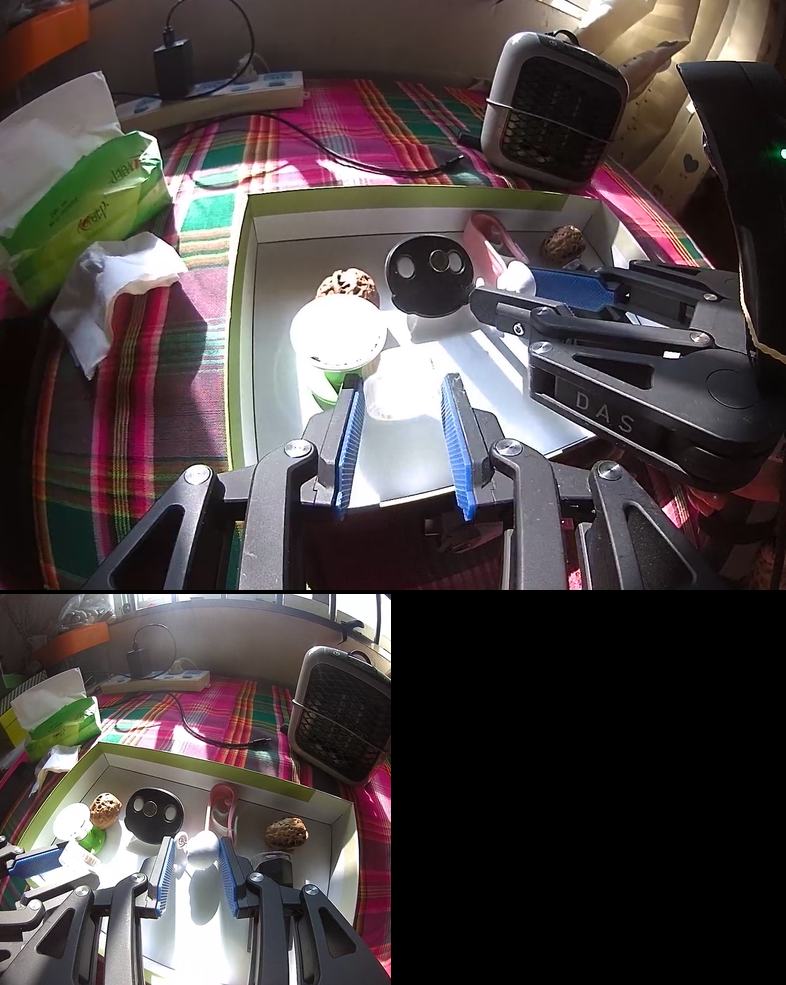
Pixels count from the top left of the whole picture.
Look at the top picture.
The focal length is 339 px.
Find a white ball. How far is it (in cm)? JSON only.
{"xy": [516, 275], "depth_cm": 16.0}
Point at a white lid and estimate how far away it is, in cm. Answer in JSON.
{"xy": [339, 334], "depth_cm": 11.5}
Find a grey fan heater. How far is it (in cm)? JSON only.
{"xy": [552, 107], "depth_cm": 22.3}
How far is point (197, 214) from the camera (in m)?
0.19
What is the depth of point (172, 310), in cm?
14.7
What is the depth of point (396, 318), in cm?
16.4
